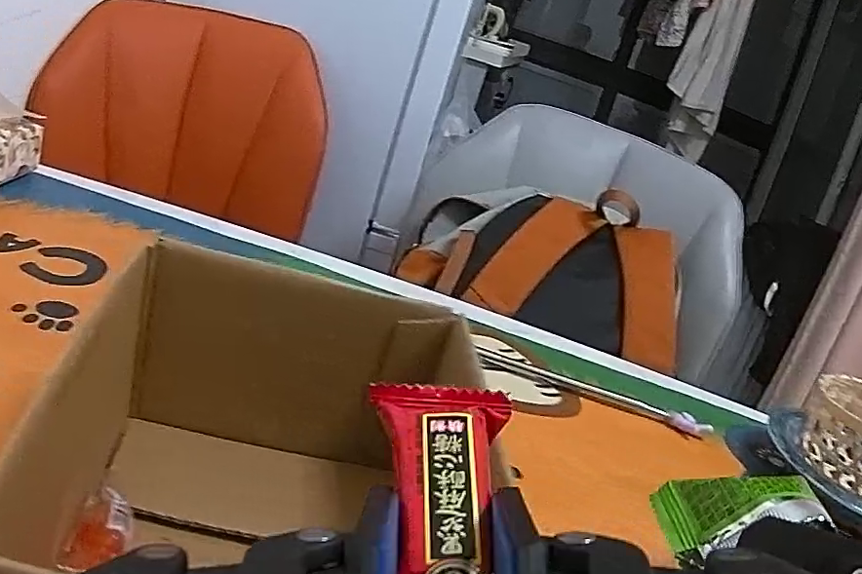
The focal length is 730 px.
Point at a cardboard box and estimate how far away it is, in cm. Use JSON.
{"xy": [213, 383], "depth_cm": 33.3}
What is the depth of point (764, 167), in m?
3.025
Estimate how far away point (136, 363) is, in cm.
32.0
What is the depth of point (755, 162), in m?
3.095
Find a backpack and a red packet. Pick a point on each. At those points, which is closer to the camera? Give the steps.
Backpack: at (543, 260), depth ≈ 86.6 cm
Red packet: at (441, 428), depth ≈ 15.9 cm
Compare the depths: 15.9 < 86.6
Closer to the camera: red packet
